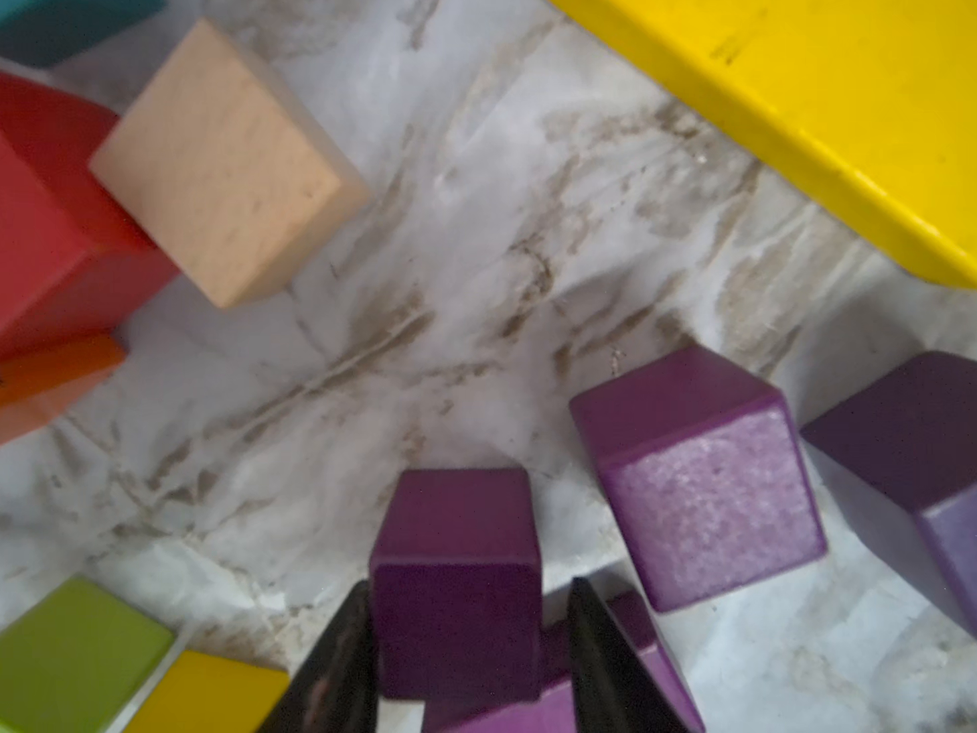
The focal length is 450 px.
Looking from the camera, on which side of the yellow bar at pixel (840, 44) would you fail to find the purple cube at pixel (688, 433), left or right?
right

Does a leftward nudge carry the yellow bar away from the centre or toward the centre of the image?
toward the centre

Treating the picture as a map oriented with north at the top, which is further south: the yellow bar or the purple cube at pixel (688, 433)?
the purple cube

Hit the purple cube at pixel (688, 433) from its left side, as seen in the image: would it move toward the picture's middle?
no

